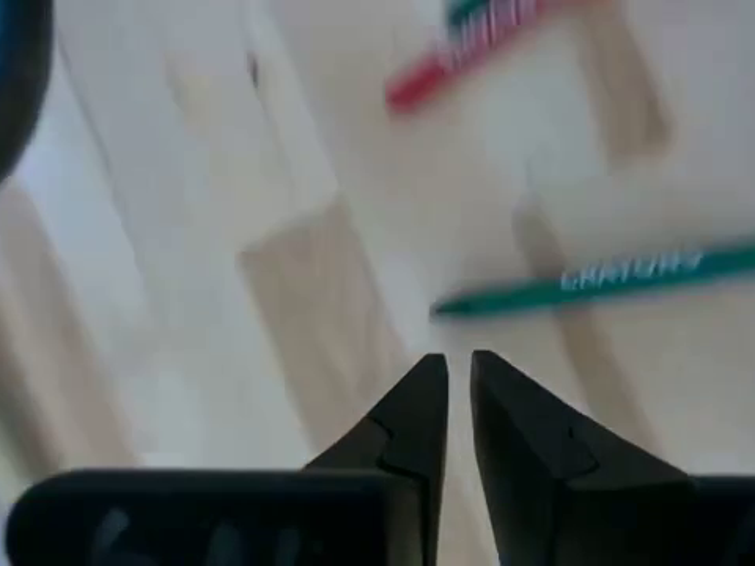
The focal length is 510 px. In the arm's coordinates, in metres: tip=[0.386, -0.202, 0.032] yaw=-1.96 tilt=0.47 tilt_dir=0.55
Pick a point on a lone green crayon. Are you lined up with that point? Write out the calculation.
Lone green crayon: pixel (623, 275)
Spot straight below the gripper: (499, 347)
Gap right in the picture ≈ 0.033 m
Gap up in the picture ≈ 0.021 m
Picture right, in the arm's axes = (cos(yaw), sin(yaw)) = (cos(-1.96), sin(-1.96)) = (-0.379, -0.925)
Picture up, in the arm's axes = (-sin(yaw), cos(yaw)) = (0.925, -0.379)
Move = gap right × picture right + gap up × picture up = 0.033 × (-0.379, -0.925) + 0.021 × (0.925, -0.379) = (0.007, -0.038) m
Goal = tip + move = (0.386, -0.202) + (0.007, -0.038) = (0.393, -0.240) m
Length of the move = √(0.007² + (-0.038)²) = 0.039 m
Lined up (within 0.02 m)? 0.039 ≥ 0.02, so no
